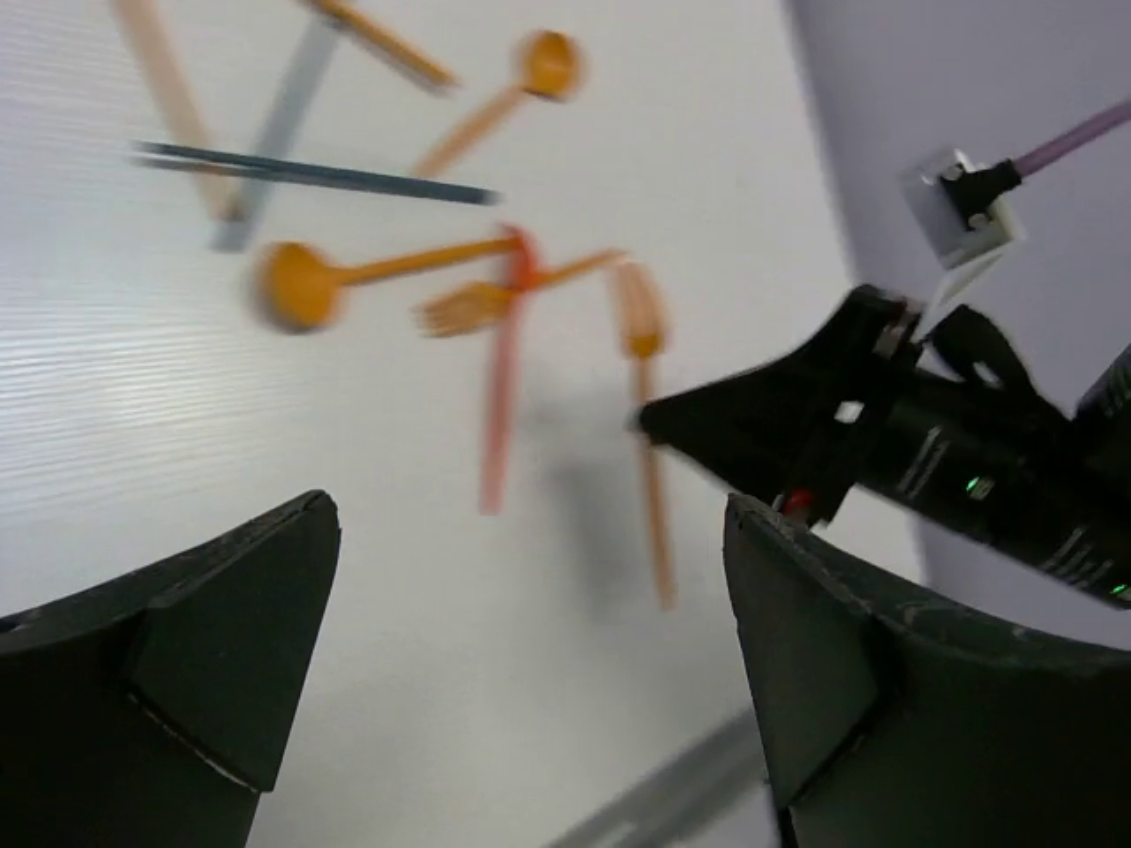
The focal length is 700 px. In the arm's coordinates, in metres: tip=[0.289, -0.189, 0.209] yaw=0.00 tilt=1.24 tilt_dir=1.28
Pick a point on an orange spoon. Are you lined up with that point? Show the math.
Orange spoon: pixel (552, 60)
Spot straight below the gripper: (250, 556)
Offset right in the image: about 0.155 m
Offset up in the image: about 0.337 m
Image right, in the arm's axes = (cos(yaw), sin(yaw)) = (cos(0.00), sin(0.00)) = (1.000, 0.000)
Image up, in the arm's axes = (-sin(yaw), cos(yaw)) = (0.000, 1.000)
Move = offset right * image right + offset up * image up = 0.155 * (1.000, 0.000) + 0.337 * (0.000, 1.000) = (0.155, 0.337) m
New position = tip + move = (0.289, -0.189) + (0.155, 0.337) = (0.444, 0.148) m
Distance to move = sqrt(0.155^2 + 0.337^2) = 0.371 m
Lined up (within 0.02 m)? 0.371 >= 0.02, so no
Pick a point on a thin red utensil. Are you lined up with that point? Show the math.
Thin red utensil: pixel (523, 260)
Spot straight below the gripper: (250, 556)
Offset right in the image: about 0.142 m
Offset up in the image: about 0.187 m
Image right, in the arm's axes = (cos(yaw), sin(yaw)) = (cos(0.00), sin(0.00)) = (1.000, 0.000)
Image up, in the arm's axes = (-sin(yaw), cos(yaw)) = (0.000, 1.000)
Move = offset right * image right + offset up * image up = 0.142 * (1.000, 0.000) + 0.187 * (0.000, 1.000) = (0.142, 0.187) m
New position = tip + move = (0.289, -0.189) + (0.142, 0.187) = (0.431, -0.002) m
Distance to move = sqrt(0.142^2 + 0.187^2) = 0.235 m
Lined up (within 0.02 m)? 0.235 >= 0.02, so no
